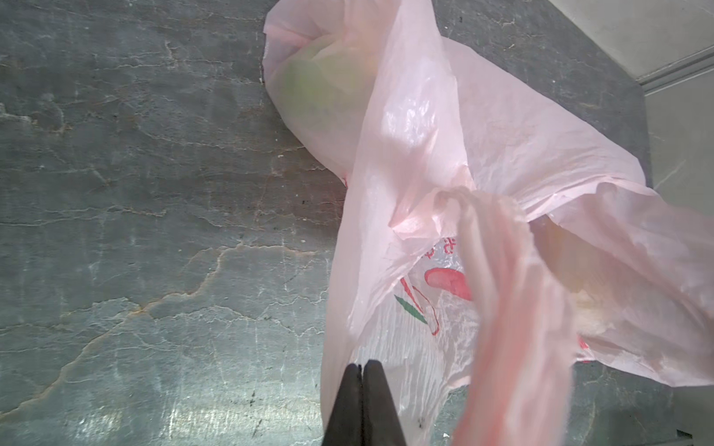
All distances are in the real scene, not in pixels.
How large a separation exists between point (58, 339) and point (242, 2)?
288 millimetres

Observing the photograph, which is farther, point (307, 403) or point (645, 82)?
point (645, 82)

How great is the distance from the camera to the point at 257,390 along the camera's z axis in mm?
245

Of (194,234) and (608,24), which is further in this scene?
(608,24)

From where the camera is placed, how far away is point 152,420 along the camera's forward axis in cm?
21.5

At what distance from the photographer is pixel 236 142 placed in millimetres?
259

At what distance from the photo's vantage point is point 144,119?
0.760 feet

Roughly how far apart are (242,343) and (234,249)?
0.071 meters

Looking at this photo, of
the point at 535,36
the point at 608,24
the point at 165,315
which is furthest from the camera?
the point at 608,24

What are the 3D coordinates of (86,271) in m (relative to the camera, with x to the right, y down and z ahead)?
(-0.184, 0.031, 0.207)

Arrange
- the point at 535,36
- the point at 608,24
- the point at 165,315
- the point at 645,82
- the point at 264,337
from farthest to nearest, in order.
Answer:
the point at 645,82 → the point at 608,24 → the point at 535,36 → the point at 264,337 → the point at 165,315

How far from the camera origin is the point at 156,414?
21.6cm

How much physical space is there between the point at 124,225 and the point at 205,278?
66 millimetres

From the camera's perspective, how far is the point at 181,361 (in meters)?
0.226

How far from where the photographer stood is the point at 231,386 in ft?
0.780

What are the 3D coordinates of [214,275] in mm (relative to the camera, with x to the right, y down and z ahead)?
(-114, 38, 241)

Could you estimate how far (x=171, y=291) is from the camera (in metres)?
0.227

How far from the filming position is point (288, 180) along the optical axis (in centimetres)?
27.6

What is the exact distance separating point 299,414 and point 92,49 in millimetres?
313

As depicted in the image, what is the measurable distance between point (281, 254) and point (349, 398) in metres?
0.200

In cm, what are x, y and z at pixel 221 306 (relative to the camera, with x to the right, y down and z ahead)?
(-10.8, 6.2, 24.0)

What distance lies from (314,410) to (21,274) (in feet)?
0.736

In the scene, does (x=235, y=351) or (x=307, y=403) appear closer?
(x=235, y=351)
